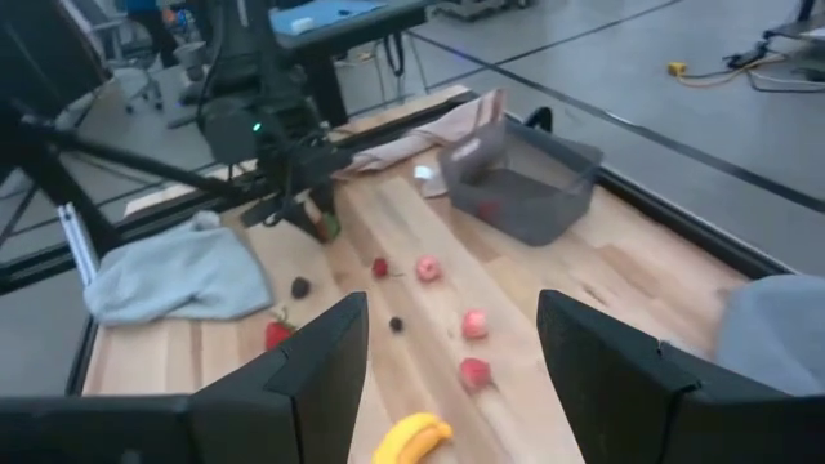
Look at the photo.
**Question:** Quick one: gripper-relative move to the yellow banana, all three components?
**Answer:** left: 0.6 centimetres / down: 22.7 centimetres / forward: 17.9 centimetres

**Question:** how far ahead along the gripper direction is the red strawberry seen at (477, 378)
**Answer:** 22.9 centimetres

**Question:** What is the two-direction offset between the gripper axis and the red strawberry seen at (477, 378)?
**Answer:** right: 4.9 centimetres / down: 21.0 centimetres

